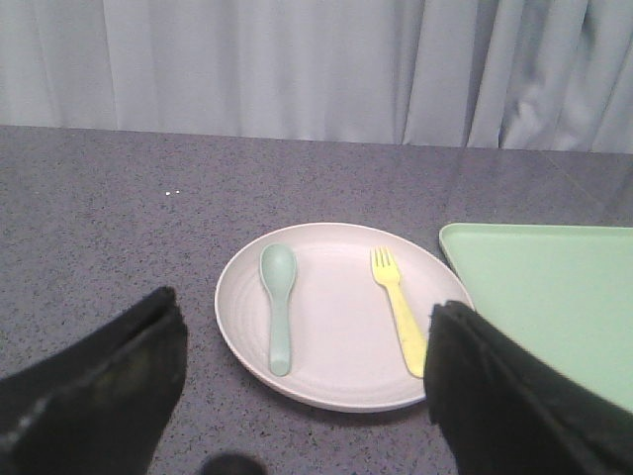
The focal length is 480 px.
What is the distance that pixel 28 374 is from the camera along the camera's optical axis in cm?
7.2

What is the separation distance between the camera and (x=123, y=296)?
17.47 inches

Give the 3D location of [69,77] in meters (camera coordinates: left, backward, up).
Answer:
(0.350, -0.692, 0.195)

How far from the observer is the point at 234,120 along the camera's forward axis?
745 mm

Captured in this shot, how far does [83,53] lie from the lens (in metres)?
0.675

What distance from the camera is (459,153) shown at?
30.15 inches

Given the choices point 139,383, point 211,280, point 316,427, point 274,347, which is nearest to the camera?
point 139,383

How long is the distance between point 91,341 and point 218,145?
66.2 centimetres

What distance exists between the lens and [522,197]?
2.169ft

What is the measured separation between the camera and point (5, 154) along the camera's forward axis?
64.9 centimetres

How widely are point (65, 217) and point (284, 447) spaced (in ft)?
1.194

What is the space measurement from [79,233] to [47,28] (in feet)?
1.050

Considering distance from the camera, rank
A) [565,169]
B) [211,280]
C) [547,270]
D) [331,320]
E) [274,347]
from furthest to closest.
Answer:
[565,169] > [547,270] > [211,280] > [331,320] > [274,347]

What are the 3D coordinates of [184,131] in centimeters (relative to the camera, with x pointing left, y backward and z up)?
(20.5, -74.9, 13.0)

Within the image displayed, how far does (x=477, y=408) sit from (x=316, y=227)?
16.72 inches

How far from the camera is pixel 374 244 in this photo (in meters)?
0.511

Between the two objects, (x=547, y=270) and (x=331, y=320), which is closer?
(x=331, y=320)

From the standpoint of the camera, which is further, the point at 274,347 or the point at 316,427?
the point at 274,347

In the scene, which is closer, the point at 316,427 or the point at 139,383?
the point at 139,383

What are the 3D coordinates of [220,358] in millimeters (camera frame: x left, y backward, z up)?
(79, -395, -116)

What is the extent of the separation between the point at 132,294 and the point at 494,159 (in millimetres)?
565

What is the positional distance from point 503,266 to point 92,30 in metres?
0.603

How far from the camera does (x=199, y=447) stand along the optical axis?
0.328 meters
